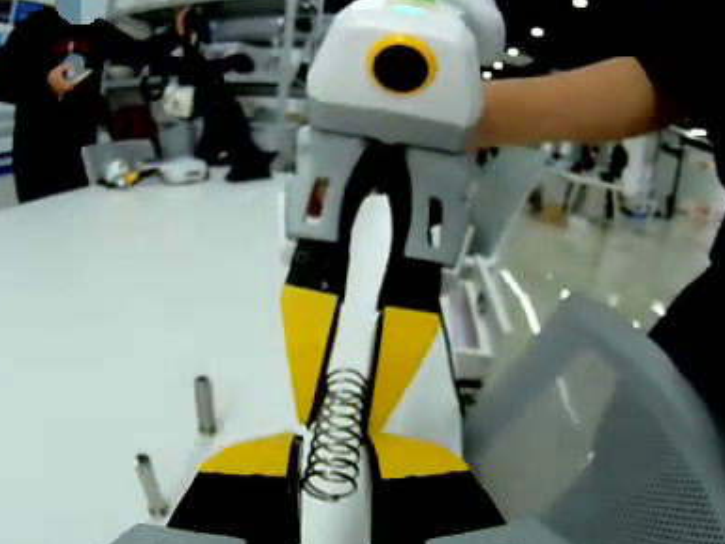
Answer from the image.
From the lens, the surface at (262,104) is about 2280 mm away.
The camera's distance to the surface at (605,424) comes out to 227 mm.
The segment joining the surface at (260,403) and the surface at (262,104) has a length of 2311 mm.
